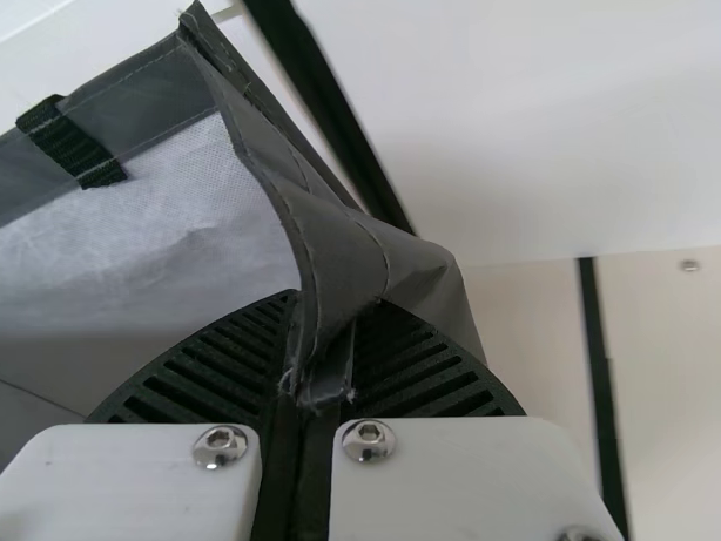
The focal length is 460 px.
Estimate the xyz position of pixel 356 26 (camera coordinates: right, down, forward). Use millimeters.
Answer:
(-3, -170, 320)

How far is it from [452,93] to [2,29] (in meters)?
0.37

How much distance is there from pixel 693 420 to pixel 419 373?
0.40 m

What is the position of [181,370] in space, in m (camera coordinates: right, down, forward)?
(-0.033, 0.019, 0.085)

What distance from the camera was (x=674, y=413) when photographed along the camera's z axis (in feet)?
1.26

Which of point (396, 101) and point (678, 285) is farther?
point (678, 285)

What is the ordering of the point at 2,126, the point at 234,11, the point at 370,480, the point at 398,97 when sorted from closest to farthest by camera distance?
the point at 370,480 < the point at 234,11 < the point at 398,97 < the point at 2,126

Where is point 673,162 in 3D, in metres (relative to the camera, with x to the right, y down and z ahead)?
(0.254, -0.088, 0.374)

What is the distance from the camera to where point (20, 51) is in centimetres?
39.1

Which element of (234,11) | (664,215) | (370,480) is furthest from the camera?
(664,215)

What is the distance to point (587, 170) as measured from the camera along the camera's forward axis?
1.299 ft

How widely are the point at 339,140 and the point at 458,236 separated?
17.2 centimetres

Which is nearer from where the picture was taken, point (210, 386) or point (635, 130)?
point (210, 386)

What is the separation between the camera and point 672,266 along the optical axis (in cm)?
45.0

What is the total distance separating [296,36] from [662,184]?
32.7 cm

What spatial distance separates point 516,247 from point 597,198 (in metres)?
0.10

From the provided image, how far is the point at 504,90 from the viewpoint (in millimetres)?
344

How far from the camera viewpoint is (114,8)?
0.34m

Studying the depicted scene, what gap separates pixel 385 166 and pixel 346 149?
0.129 feet

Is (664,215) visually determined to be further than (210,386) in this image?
Yes

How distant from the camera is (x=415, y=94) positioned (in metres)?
0.36

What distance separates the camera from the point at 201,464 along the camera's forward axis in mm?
63

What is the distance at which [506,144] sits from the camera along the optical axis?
1.268 ft
